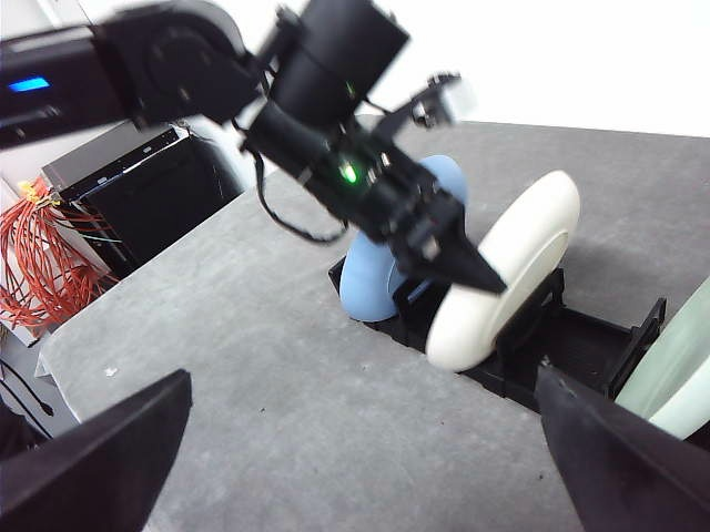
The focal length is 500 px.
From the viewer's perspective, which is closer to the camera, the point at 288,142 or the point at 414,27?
the point at 288,142

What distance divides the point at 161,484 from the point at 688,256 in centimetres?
57.9

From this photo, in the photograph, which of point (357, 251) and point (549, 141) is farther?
point (549, 141)

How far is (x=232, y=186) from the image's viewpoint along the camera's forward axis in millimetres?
1812

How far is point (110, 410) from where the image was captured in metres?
0.091

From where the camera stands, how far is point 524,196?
38.9cm

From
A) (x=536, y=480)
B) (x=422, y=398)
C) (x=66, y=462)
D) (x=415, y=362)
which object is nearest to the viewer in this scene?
(x=66, y=462)

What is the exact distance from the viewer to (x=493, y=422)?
1.515 feet

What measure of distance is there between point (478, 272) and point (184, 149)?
5.048 feet

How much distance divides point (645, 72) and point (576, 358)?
17.11 inches

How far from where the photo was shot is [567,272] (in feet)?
1.876

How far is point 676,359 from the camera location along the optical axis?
1.387 ft

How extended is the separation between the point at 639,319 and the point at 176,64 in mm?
461

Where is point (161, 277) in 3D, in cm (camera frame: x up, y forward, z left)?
(-2.2, 86.3, 34.9)

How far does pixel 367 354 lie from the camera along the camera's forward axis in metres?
0.574

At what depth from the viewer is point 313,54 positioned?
28.7 cm

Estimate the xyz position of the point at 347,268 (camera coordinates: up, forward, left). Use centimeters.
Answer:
(-0.4, 47.4, 1.6)
